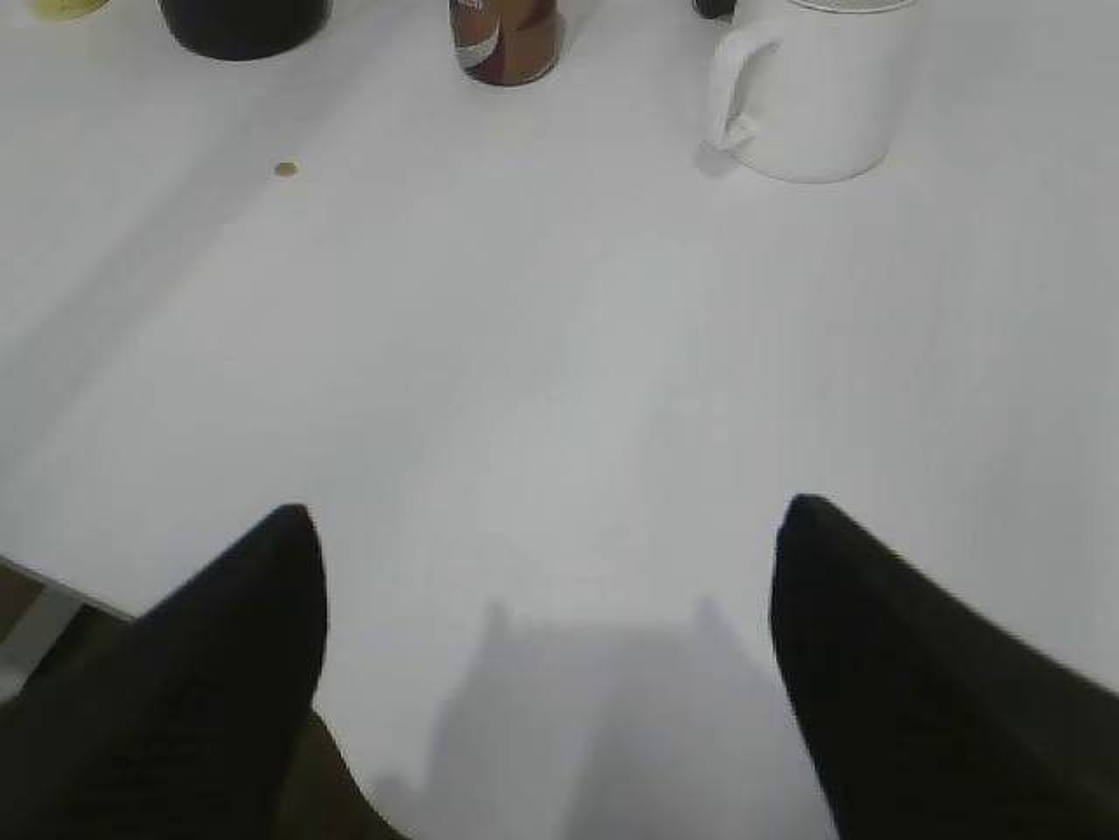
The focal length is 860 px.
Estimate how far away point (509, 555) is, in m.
0.303
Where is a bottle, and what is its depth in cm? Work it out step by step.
Pixel: (235, 30)
Opposite edges: (172, 30), (317, 30)
Apparent size = 317 - 172 = 145 px
Real size ≈ 7.8 cm
Depth = focal length · real size / apparent size = 860 · 7.8 / 145 = 46.3 cm
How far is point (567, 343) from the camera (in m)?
0.358
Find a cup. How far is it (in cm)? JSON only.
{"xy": [810, 74], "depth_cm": 36.7}
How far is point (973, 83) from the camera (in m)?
0.451
